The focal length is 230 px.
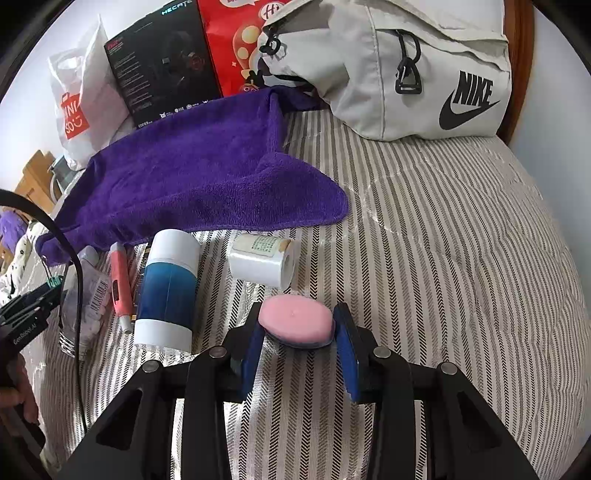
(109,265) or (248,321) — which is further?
(109,265)

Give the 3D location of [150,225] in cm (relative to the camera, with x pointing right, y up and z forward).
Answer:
(-12.0, 2.1, 15.3)

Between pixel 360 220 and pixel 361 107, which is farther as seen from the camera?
pixel 361 107

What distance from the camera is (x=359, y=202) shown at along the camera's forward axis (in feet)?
0.553

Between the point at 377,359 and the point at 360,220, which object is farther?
the point at 360,220

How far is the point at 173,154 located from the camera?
9.51 inches

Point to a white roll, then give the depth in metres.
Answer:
[262,262], 0.115 metres

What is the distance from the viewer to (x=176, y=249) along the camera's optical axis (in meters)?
0.123

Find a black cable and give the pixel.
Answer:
[79, 295]

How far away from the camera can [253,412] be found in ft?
0.320

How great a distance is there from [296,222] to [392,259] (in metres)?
0.069

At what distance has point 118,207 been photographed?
0.201 metres

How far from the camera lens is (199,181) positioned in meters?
0.199

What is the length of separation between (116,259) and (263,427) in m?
0.171

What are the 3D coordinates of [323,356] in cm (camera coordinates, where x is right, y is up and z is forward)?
(1.2, -5.7, 11.3)

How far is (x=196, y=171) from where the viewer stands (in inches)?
8.24

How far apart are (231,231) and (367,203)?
0.348 ft

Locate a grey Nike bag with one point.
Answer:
(406,67)

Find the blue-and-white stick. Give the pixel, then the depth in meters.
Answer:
[168, 288], 0.110 meters

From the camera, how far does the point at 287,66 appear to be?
17.7cm

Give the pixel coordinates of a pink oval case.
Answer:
(296, 321)

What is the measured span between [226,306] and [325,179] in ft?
0.358
